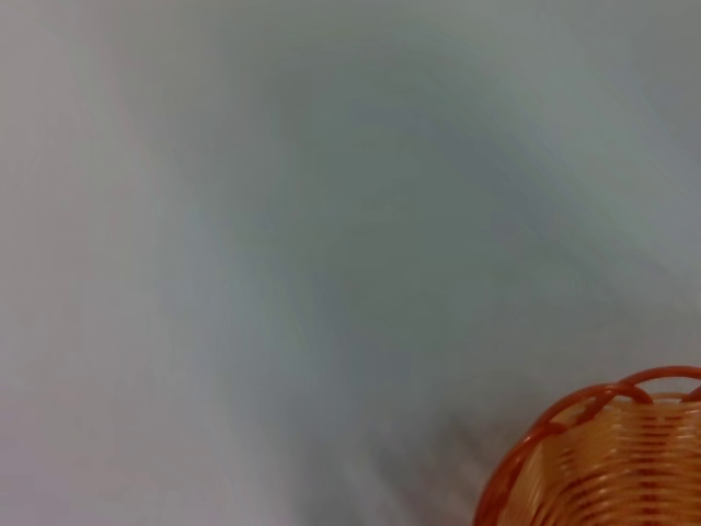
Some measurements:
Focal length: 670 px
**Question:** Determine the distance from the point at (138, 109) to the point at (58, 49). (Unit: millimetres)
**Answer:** 35 millimetres

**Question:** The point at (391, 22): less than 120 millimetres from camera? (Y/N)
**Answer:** N

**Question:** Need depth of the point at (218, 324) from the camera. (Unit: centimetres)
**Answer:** 21.0 centimetres

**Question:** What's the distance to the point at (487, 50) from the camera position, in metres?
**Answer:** 0.270 metres

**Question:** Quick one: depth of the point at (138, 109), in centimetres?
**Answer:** 23.1 centimetres

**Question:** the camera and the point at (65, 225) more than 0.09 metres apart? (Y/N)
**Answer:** Y

